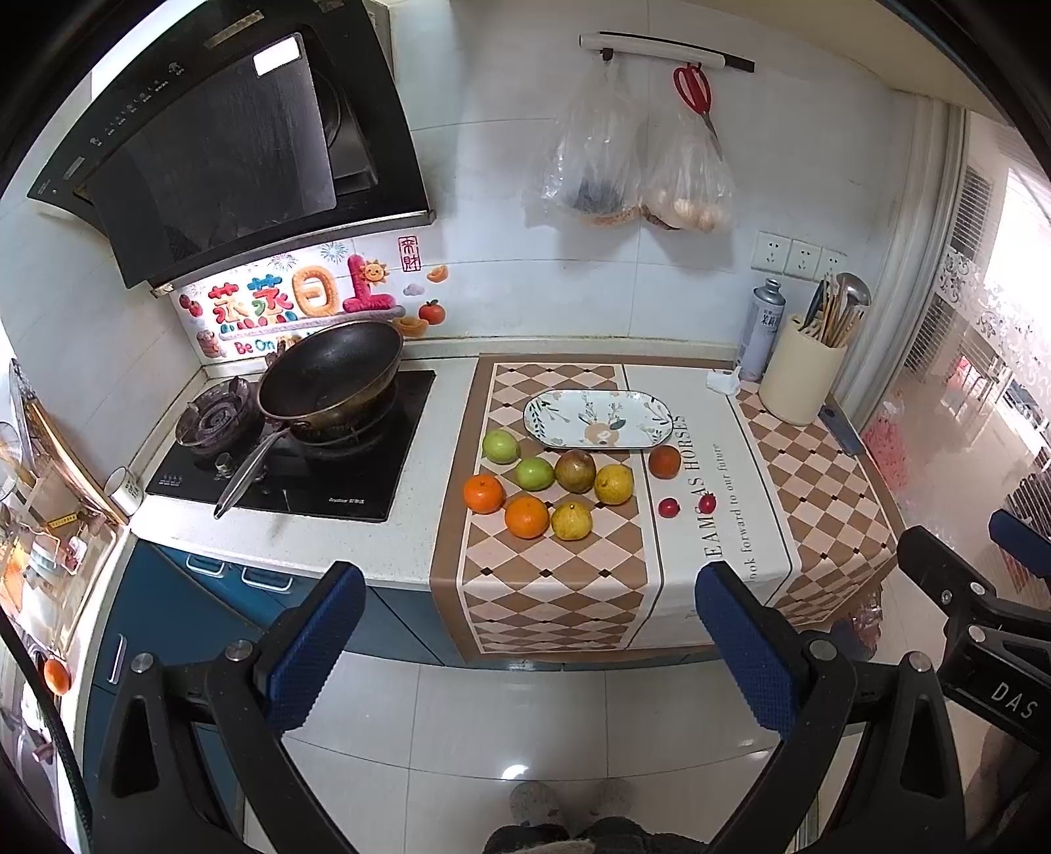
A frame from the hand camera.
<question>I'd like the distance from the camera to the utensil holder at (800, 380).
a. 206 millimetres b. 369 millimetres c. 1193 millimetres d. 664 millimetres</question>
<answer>d</answer>
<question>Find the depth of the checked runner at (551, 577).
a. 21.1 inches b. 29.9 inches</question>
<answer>a</answer>
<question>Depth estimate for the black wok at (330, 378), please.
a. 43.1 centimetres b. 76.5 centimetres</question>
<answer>b</answer>
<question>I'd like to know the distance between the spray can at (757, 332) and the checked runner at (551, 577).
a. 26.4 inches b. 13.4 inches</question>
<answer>a</answer>
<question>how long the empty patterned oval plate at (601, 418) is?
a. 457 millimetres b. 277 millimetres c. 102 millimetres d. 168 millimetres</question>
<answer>b</answer>
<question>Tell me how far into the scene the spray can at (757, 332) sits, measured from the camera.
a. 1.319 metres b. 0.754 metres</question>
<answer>b</answer>
